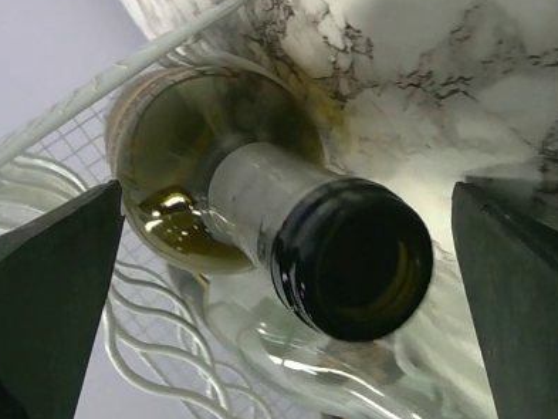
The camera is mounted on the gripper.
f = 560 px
Q1. Find the left/right offset of the bottle located at (x=215, y=151) relative to the tips of the gripper. Answer in cm. Roughly is fine. Positive means right.
A1. -2

Q2. Tell me the distance from the camera to the bottle located at (x=215, y=151). Answer in cm. Roughly is fine.
A2. 17

